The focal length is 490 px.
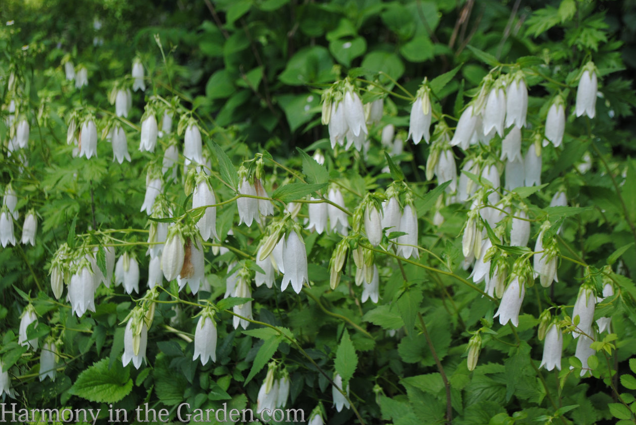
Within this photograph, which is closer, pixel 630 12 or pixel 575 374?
pixel 575 374

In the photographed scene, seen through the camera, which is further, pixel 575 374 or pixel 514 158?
pixel 514 158

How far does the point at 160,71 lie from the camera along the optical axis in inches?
231

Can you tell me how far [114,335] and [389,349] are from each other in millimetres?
1364

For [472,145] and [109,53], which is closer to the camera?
[472,145]

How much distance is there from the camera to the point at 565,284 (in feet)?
8.60

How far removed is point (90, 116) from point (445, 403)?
2.09 meters

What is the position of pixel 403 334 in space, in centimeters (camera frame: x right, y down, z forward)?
(45, 64, 259)

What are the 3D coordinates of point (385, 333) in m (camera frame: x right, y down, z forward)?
(0.38, 0.69, 2.79)

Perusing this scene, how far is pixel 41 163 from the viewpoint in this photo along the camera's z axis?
3.11 meters

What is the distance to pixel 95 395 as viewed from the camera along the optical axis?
2.09 meters

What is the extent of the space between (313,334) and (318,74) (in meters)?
3.77

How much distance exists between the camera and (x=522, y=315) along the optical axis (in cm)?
185

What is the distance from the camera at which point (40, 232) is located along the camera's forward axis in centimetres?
285

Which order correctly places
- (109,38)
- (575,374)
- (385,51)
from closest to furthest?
(575,374) → (385,51) → (109,38)

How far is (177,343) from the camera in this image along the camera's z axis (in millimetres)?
2189

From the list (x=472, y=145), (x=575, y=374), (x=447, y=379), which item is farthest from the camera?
(x=472, y=145)

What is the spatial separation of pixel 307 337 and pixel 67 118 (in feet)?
5.63

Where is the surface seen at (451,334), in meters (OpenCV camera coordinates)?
(0.70, 0.64, 2.58)

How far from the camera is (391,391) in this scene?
100.0 inches

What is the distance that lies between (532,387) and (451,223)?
85cm

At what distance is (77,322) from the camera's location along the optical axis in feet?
7.85

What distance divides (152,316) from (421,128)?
1354 mm
